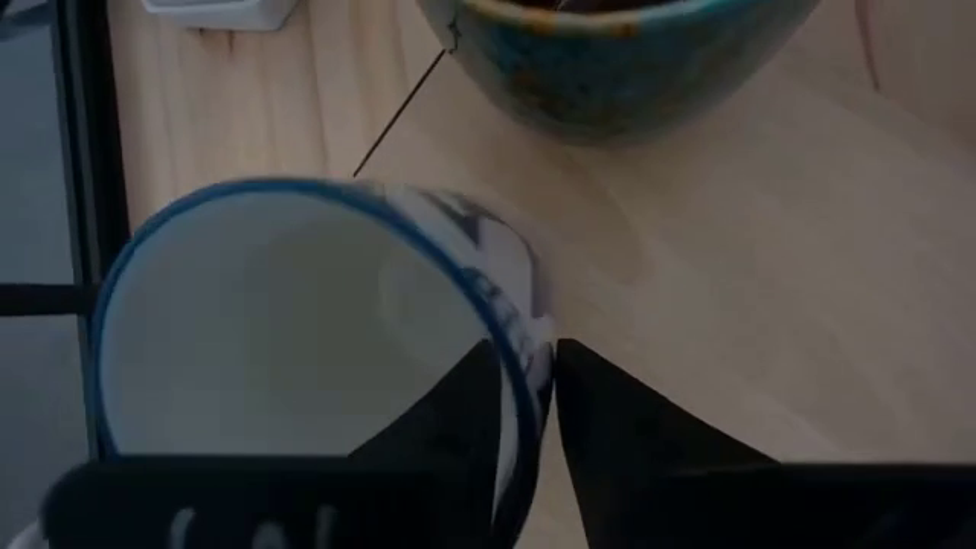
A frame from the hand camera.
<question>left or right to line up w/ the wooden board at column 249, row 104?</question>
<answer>Left.</answer>
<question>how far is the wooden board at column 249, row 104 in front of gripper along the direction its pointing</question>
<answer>Around 18.5 cm.</answer>
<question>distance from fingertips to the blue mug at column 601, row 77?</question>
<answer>Around 6.0 cm.</answer>
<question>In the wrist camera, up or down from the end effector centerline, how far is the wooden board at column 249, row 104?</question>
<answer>5.4 cm up.</answer>
